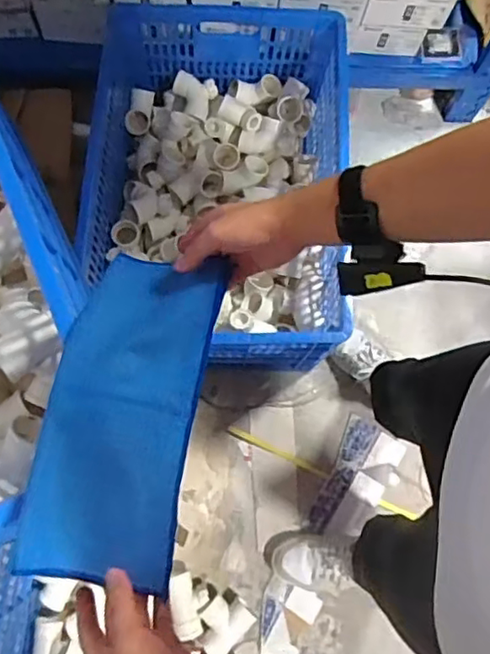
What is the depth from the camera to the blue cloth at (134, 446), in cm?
55.6
